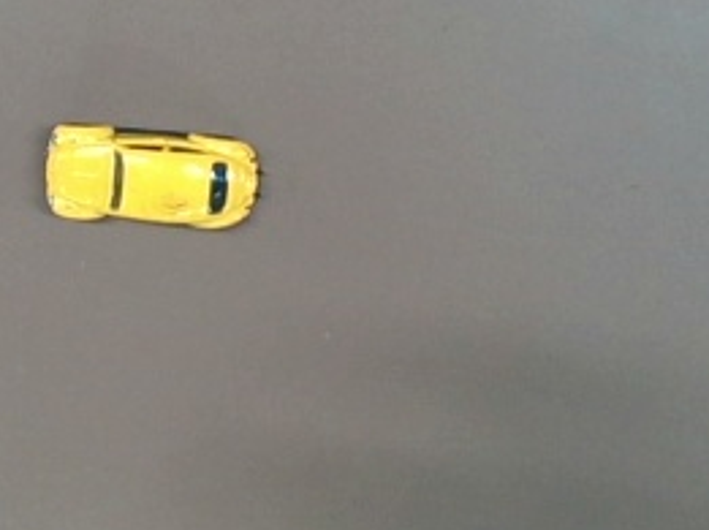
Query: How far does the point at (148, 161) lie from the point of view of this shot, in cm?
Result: 50.0cm
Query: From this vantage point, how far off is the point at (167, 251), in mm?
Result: 547mm
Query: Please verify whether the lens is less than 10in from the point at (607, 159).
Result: nope
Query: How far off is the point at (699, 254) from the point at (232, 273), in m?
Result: 0.244m
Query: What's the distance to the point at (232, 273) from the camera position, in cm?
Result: 55.5cm
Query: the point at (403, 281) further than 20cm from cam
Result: yep
